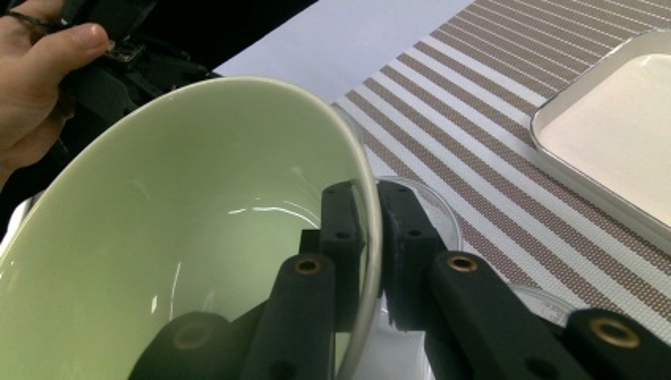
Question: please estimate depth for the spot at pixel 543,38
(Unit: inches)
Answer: 12.4 in, roughly.

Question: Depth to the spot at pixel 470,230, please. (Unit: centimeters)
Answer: Somewhere near 24.4 cm.

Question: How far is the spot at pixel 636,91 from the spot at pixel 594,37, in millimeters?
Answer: roughly 70 mm

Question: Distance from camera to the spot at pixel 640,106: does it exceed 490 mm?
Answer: no

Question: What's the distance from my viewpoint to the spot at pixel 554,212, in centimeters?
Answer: I'd estimate 23.4 cm.

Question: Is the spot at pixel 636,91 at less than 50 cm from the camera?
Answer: yes

